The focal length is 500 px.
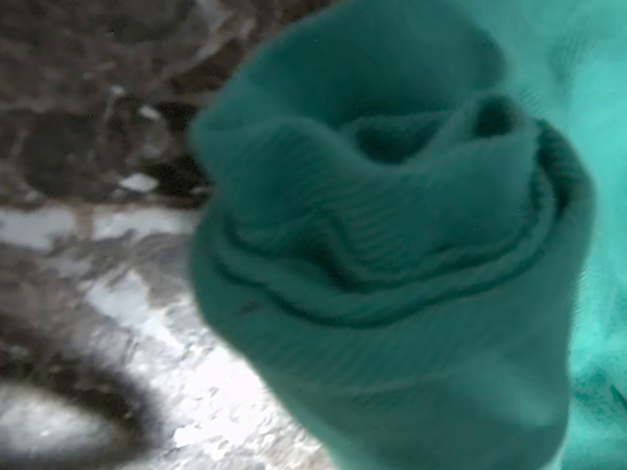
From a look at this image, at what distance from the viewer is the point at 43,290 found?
0.099 metres

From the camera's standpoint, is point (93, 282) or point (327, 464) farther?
point (327, 464)

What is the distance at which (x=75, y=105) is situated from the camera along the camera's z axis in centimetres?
9.4

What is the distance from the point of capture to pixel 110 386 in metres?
0.109

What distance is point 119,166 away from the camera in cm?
9.9

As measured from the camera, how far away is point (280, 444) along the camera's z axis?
0.425 ft

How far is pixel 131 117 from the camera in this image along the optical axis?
0.319 ft

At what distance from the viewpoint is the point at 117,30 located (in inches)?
3.66

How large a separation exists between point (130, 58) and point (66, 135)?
0.015 meters

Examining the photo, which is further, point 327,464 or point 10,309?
point 327,464

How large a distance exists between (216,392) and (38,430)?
1.22 inches

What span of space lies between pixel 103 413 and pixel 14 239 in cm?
3.5

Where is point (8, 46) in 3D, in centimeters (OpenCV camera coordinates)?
(-4.3, -2.5, 8.9)

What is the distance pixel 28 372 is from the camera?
10.2 cm

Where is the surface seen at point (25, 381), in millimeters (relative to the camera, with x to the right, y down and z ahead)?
(-48, 25, 102)

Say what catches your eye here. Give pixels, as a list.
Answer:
- loose roll [390, 229]

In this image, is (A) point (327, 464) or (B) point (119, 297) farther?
(A) point (327, 464)

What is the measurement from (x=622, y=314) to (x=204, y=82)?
140 mm
